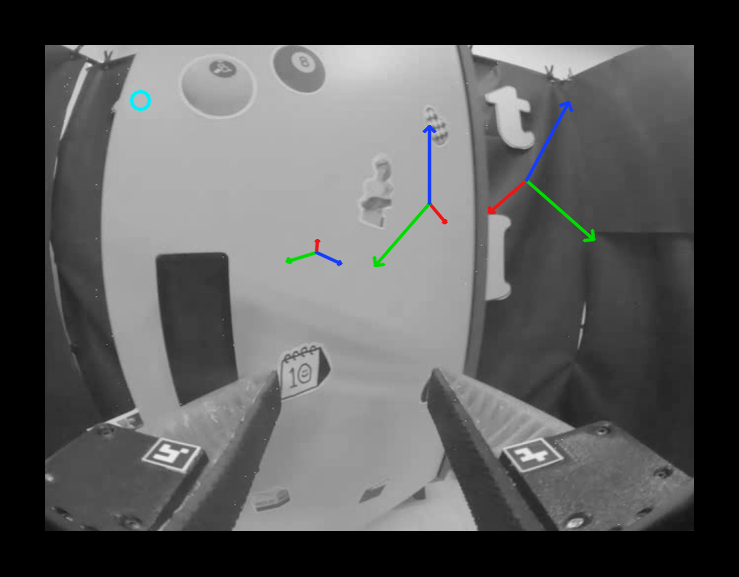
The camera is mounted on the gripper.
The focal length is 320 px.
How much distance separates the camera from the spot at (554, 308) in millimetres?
It's about 1091mm away.

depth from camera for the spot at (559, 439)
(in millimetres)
78mm.

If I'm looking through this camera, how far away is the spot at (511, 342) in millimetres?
Roughly 1104mm.

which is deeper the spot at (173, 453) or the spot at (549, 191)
Looks like the spot at (549, 191).

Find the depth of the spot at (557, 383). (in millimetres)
About 1148mm from the camera.

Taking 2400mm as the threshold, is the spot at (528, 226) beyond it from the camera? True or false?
False

